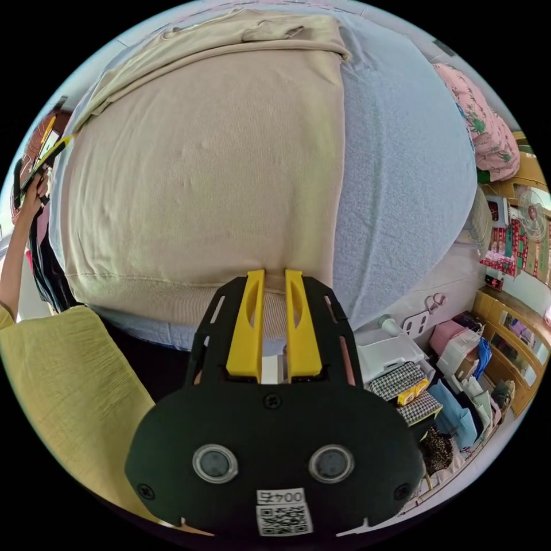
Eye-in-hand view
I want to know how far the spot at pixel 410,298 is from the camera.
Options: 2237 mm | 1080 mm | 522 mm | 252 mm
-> 1080 mm
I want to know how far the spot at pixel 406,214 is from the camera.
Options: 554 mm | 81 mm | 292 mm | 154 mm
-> 154 mm
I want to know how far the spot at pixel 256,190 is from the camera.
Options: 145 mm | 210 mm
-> 145 mm
